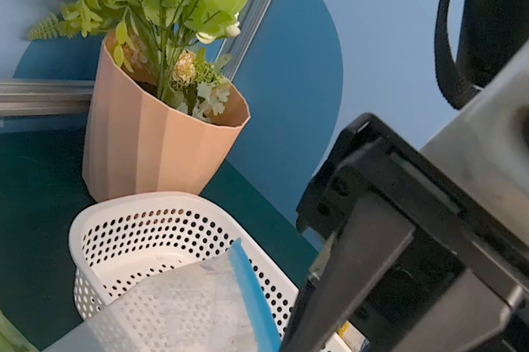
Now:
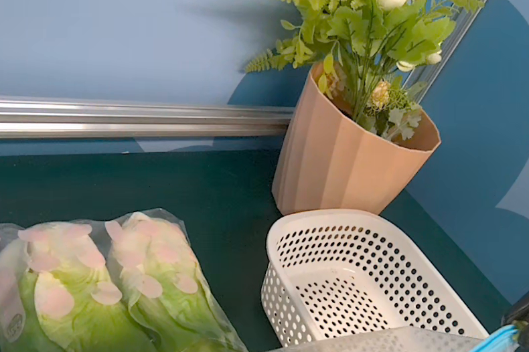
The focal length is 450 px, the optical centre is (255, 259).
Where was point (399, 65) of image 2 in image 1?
[199, 37]
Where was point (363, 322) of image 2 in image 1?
[191, 311]
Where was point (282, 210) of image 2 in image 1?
[95, 196]
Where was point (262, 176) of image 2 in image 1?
[70, 159]
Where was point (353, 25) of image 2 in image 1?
out of view
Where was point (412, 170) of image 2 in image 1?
[224, 147]
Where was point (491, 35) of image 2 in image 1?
[292, 10]
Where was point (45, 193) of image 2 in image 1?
out of view
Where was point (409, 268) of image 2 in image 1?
[237, 249]
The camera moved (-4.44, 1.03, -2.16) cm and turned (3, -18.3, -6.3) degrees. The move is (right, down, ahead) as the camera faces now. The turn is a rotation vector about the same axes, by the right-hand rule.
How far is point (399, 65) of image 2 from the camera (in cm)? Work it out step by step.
Match in image 1: (199, 37)
Lens distortion: small, but non-square pixels can throw off triangulation
Depth by eye ≈ 54.5 cm
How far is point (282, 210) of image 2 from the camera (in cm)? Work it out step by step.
Match in image 1: (95, 196)
Lens distortion: small
Without the rotation = (95, 196) rotated by (-3, 18.3, 6.3) degrees = (251, 214)
Shift in x = 251 − 282 = -31 px
Pixels from centre = 251 − 255 = -4 px
Depth = (focal length × move right − pixels from centre × move ahead) ÷ shift = (450 × (-4.44) − (-4) × (-2.16)) ÷ (-31) = (-1998 − 8.64) ÷ (-31) = -2006.64 ÷ (-31) = 64.7 cm
